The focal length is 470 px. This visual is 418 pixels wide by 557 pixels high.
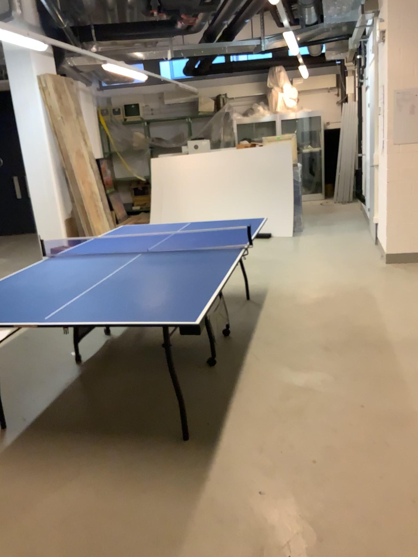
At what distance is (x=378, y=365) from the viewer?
3.00 meters

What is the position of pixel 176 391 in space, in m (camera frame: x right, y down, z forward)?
(-0.17, 0.63, 2.46)

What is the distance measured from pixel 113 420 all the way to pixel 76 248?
1.41 m

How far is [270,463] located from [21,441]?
4.43 ft

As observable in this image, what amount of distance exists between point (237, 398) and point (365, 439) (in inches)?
30.1

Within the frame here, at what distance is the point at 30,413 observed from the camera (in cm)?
281

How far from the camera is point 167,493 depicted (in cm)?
205

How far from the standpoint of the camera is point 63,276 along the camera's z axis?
288 cm

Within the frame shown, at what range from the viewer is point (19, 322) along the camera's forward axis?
2197mm

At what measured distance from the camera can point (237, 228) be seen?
341 cm

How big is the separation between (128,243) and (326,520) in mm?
2215

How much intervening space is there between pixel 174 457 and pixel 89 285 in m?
1.04

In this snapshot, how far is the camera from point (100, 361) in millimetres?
3449

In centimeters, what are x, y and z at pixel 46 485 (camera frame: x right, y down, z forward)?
(-76, 99, 218)

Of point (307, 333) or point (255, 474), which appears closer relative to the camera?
point (255, 474)

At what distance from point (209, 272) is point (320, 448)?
42.5 inches

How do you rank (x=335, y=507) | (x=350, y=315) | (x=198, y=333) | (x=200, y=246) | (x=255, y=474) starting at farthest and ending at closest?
1. (x=350, y=315)
2. (x=198, y=333)
3. (x=200, y=246)
4. (x=255, y=474)
5. (x=335, y=507)

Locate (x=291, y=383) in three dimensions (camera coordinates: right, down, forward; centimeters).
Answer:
(52, 68, 288)

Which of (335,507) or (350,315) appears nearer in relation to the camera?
(335,507)

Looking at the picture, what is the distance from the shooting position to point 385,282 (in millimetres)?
4582

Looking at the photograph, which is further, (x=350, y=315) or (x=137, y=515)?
(x=350, y=315)

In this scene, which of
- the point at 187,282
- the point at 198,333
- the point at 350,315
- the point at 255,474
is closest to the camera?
the point at 255,474

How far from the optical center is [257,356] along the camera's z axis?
10.7 feet
